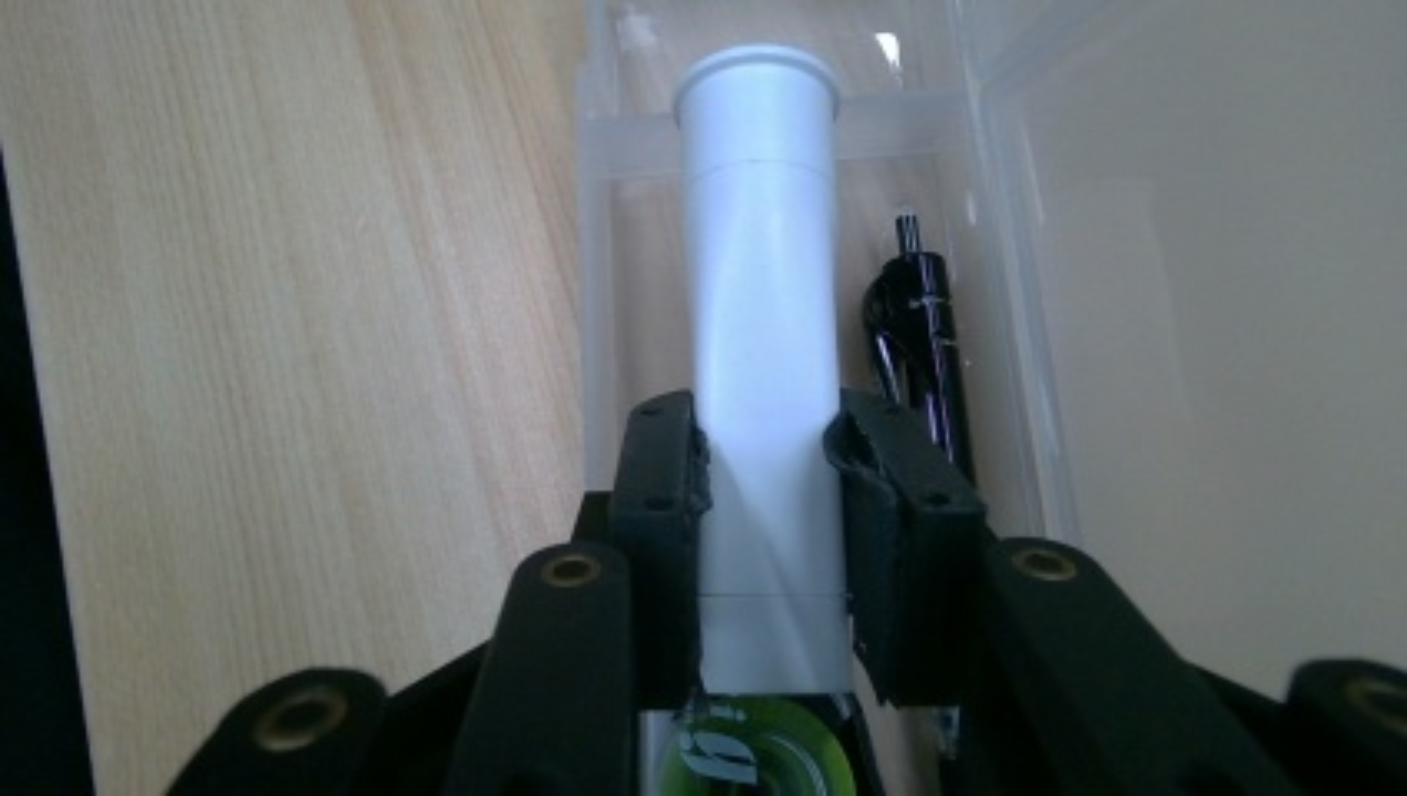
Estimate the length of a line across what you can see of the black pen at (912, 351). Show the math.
True span ≈ 1.5 cm
Edges: (871, 356), (954, 346)
Apparent span = √((954 - 871)² + (356 - 346)²) = 84 px
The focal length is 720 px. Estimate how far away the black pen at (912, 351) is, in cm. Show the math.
Depth = focal length × true span / apparent span = 720 × 1.5 / 84 = 12.9 cm
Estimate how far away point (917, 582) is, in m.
0.075
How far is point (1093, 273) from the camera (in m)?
0.139
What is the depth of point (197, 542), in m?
0.138
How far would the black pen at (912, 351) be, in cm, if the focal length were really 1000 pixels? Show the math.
Depth = focal length × true span / apparent span = 1000 × 1.5 / 84 = 17.9 cm
